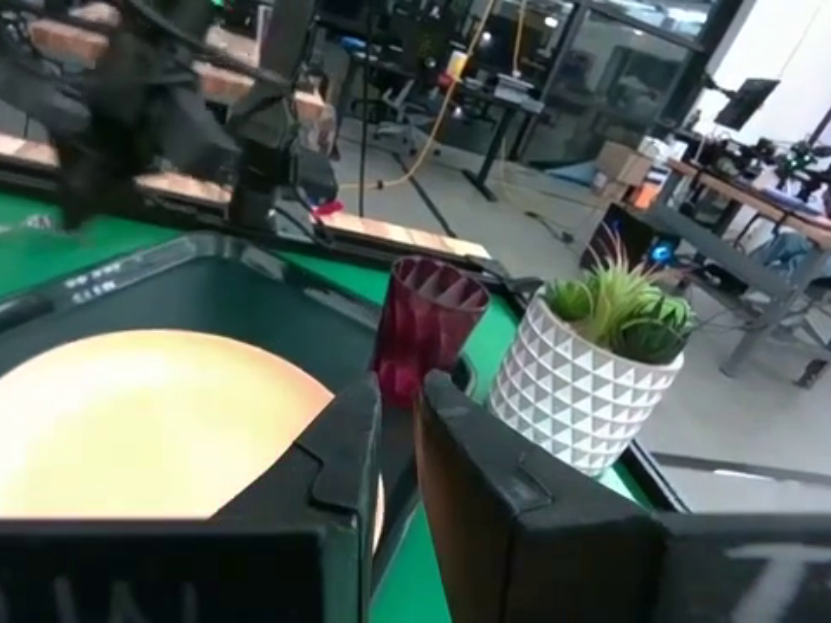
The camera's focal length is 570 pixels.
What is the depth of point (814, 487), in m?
2.175
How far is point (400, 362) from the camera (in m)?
0.489
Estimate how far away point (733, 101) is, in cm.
356.7
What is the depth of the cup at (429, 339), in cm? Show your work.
Physical size ≈ 7.1 cm
Endpoints: (382, 316), (457, 354)
Size in the image = sqrt((457 - 382)^2 + (354 - 316)^2) = 84 px
Depth = focal length * physical size / size in the image = 570 * 7.1 / 84 = 48.2 cm
